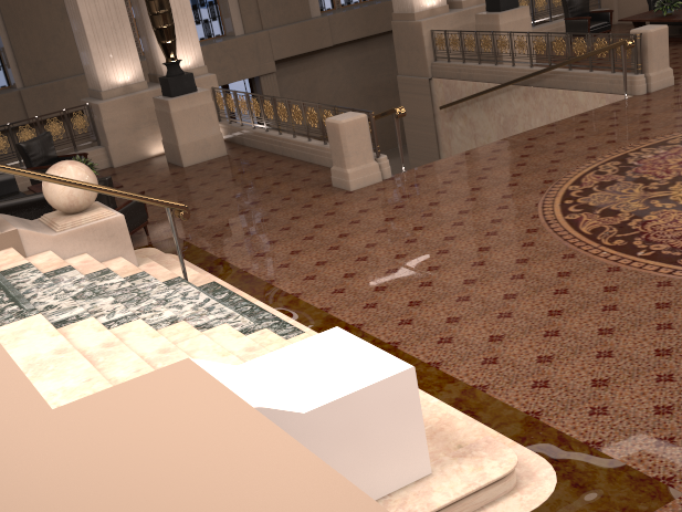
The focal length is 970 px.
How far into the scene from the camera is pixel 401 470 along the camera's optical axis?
5148 mm

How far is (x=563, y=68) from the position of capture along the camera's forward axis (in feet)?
54.3

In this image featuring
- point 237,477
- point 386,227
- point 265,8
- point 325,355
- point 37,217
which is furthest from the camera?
point 265,8

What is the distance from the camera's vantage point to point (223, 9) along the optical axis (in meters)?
23.6

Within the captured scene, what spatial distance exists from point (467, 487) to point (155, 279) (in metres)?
4.13

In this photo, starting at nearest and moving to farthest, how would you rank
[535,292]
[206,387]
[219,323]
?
[206,387], [219,323], [535,292]

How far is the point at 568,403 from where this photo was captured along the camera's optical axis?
6.02 meters

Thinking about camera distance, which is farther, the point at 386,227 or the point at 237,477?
the point at 386,227

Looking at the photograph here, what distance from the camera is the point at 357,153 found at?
11627 millimetres

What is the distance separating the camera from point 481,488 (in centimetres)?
506

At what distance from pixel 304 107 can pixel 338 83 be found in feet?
40.1

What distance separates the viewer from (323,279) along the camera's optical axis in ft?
29.4

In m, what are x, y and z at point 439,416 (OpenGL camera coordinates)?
(0.60, -0.97, -5.85)

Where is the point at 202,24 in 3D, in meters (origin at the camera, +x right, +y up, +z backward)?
(-3.20, 5.29, -23.63)

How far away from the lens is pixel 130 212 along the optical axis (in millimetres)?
11044

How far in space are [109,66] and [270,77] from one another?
28.4 feet

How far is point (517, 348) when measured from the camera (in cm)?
688

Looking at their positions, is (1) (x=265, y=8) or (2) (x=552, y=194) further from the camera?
(1) (x=265, y=8)

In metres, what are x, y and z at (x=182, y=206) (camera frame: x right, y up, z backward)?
(-1.39, 0.42, -8.73)

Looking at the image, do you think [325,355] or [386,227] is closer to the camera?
[325,355]

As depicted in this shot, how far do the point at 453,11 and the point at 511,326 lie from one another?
468 inches

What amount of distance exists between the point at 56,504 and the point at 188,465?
1.87 ft

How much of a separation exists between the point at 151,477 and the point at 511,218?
6221 millimetres
